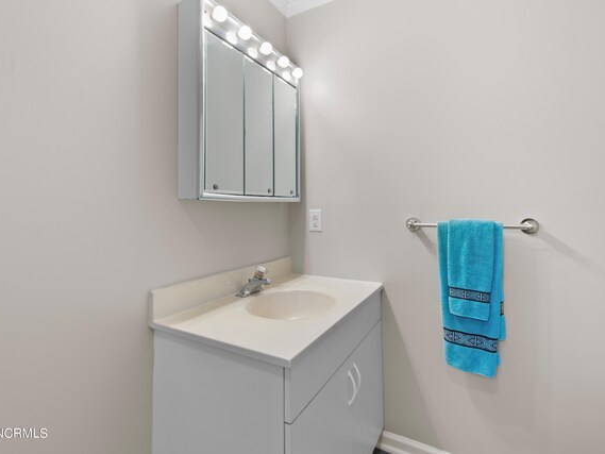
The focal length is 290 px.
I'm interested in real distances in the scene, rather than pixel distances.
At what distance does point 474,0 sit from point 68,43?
1.45 metres

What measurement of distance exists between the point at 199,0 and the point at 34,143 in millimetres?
706

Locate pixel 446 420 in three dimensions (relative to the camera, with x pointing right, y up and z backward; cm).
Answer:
(62, -84, -129)

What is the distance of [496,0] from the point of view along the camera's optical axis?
1178 mm

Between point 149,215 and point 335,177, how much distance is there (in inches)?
35.5

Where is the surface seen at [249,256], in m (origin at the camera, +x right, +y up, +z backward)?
(-0.25, -0.14, -1.37)

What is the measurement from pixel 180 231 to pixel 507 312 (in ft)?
4.27

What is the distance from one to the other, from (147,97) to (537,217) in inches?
57.1

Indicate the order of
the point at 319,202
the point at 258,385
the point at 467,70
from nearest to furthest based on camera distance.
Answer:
1. the point at 258,385
2. the point at 467,70
3. the point at 319,202

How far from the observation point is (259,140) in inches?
50.3

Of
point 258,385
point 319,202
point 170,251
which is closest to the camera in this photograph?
point 258,385

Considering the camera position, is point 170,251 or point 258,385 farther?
point 170,251

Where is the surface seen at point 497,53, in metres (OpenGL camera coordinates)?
(0.76, 0.68, -1.18)

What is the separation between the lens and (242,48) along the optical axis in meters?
1.17

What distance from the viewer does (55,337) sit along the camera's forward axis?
0.72m

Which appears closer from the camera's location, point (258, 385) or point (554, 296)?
point (258, 385)

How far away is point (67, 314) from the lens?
0.75 meters

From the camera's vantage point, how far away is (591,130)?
105 cm

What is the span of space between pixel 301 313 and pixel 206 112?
3.01ft

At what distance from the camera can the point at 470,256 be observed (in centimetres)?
116

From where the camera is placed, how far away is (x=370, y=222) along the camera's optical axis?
143cm

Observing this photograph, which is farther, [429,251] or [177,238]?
[429,251]

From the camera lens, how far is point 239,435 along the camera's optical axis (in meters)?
0.76
